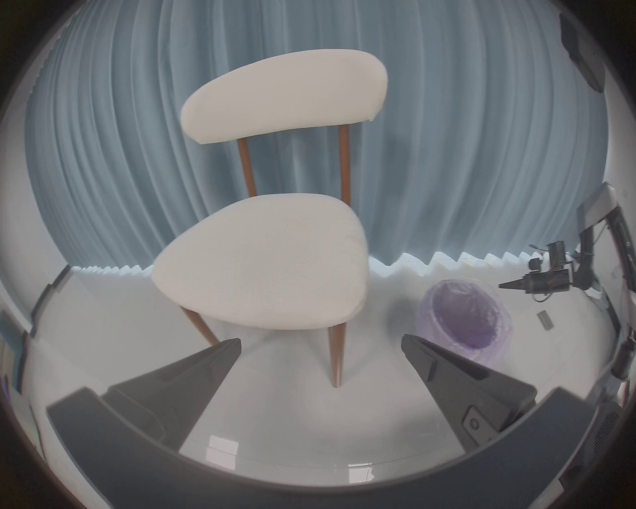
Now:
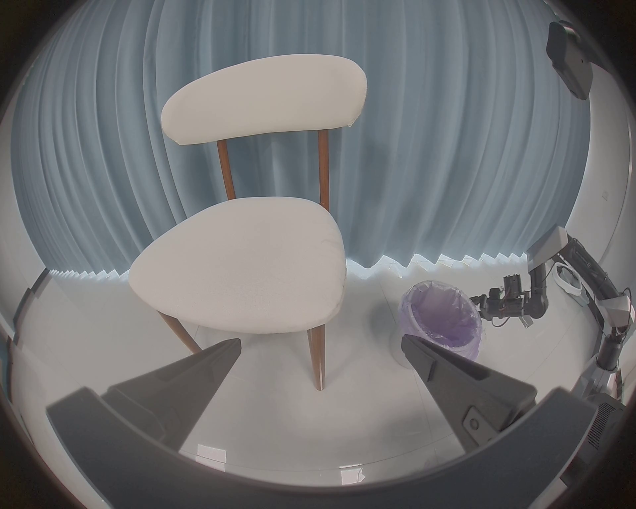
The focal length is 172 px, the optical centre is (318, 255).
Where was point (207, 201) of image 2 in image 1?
[229, 198]
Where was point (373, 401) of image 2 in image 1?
[389, 401]
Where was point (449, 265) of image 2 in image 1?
[471, 263]
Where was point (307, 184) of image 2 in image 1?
[329, 180]
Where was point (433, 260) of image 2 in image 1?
[455, 258]
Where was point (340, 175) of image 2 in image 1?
[361, 171]
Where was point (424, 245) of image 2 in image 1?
[447, 242]
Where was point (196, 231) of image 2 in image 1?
[218, 227]
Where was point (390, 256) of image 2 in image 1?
[412, 253]
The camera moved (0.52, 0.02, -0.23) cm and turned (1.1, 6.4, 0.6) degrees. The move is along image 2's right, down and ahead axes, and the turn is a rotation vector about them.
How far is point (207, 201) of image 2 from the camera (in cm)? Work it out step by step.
Match in image 1: (229, 198)
Lens distortion: too large to triangulate
Depth: about 58.6 cm
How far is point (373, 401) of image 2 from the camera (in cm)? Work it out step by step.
Match in image 1: (389, 401)
Lens distortion: too large to triangulate
Depth: about 41.0 cm
